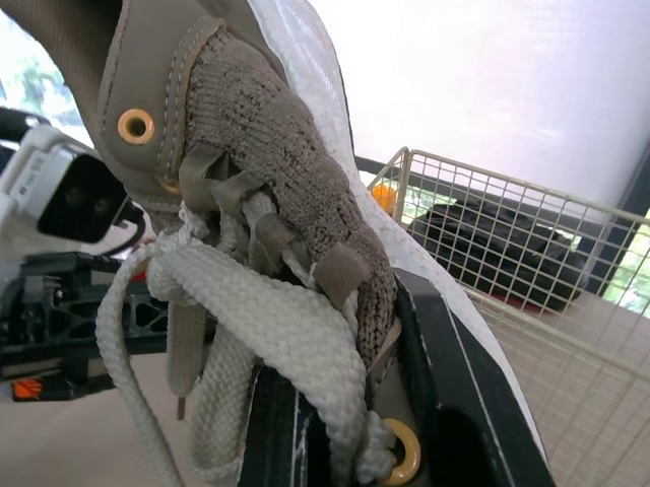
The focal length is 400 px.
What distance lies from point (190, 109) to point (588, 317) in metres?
0.529

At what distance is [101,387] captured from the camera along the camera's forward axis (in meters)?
0.170

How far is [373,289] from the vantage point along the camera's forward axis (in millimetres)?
71

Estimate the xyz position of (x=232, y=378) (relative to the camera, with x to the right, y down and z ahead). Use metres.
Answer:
(-0.019, 0.028, 0.082)

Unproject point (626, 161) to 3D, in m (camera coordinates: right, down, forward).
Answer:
(0.443, -0.123, 0.572)

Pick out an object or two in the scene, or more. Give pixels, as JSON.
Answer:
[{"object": "thick white laces", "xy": [255, 316]}]

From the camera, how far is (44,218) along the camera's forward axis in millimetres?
169

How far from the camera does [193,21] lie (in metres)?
0.089

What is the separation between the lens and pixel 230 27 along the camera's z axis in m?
0.093

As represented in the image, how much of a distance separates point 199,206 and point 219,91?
26 millimetres

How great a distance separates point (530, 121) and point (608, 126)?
106mm

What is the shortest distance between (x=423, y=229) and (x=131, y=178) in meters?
0.466

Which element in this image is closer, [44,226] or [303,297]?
[303,297]

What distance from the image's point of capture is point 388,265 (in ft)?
0.248

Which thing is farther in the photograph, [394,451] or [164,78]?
[164,78]

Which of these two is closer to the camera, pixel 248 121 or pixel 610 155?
pixel 248 121

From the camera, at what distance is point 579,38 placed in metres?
0.560

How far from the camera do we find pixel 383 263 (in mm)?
75
